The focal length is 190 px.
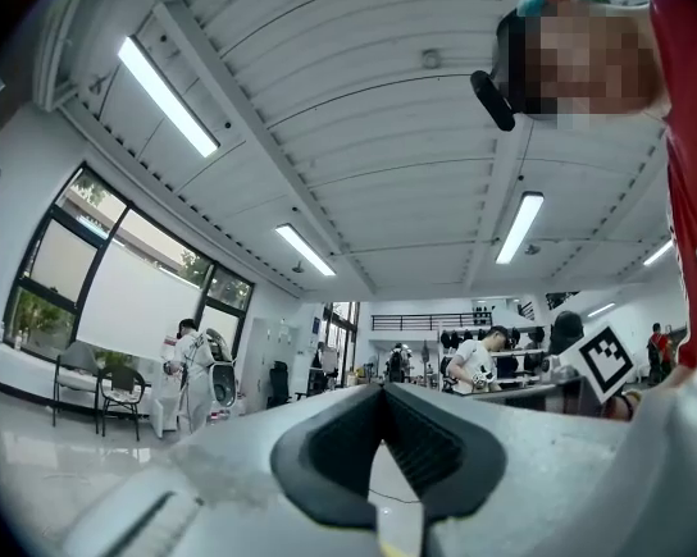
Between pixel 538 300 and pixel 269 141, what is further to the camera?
pixel 538 300

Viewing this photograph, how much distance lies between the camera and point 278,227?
203.1 centimetres

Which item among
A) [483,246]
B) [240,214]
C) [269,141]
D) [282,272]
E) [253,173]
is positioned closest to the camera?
[269,141]

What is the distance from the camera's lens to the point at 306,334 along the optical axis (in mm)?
4383

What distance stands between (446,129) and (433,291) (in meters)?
2.868

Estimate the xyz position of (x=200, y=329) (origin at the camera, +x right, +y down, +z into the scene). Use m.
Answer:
(-2.391, 0.800, 2.712)

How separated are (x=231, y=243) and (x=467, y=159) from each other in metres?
3.400

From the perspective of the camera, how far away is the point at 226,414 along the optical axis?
2206mm

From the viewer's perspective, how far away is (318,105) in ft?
3.861

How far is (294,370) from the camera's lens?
3544 mm

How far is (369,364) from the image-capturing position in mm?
4641

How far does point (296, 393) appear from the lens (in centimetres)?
309.2

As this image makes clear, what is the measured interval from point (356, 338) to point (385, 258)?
105.29 inches

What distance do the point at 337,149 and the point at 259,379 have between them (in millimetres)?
3310

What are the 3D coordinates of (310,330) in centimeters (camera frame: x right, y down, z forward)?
(-92.2, 125.9, 456.2)

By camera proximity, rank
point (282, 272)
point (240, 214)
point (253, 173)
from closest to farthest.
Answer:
point (253, 173)
point (240, 214)
point (282, 272)

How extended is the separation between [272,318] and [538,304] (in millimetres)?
5245

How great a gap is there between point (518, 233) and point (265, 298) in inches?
166.24

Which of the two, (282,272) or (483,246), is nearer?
(483,246)

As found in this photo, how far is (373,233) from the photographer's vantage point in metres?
2.487

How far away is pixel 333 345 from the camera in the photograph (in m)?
4.615

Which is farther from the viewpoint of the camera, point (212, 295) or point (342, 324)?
point (342, 324)

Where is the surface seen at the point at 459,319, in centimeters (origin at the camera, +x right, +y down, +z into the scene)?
(285.8, 107.5, 444.6)
